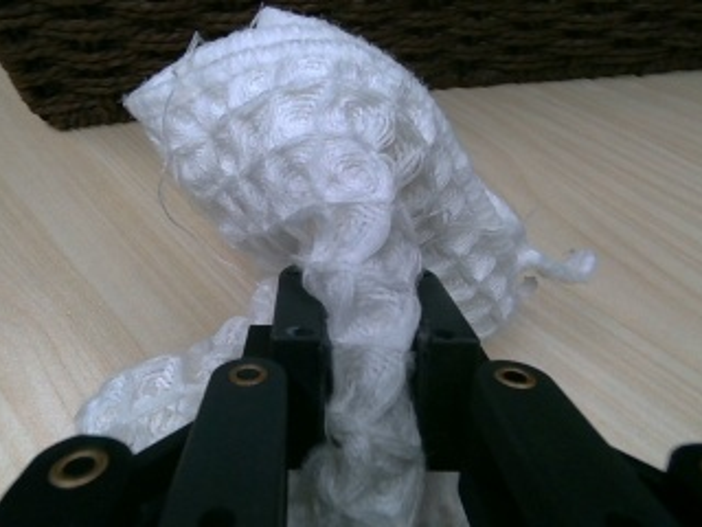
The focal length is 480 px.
How far is the surface at 547,108 located from the white waffle-weave cloth @ 336,187? Roughly is fine.

approx. 18 centimeters

What's the depth to the surface at 112,341? Roughly is fine.

approx. 15 centimeters

For this image, determine the depth of the surface at 481,405. Roughly is fine.

approx. 7 centimeters

Which one's nearer, the surface at 341,214 or the surface at 277,411?

the surface at 277,411

How far is the surface at 547,108 from me, looking through this camera? Roughly is fine.

approx. 23 centimeters

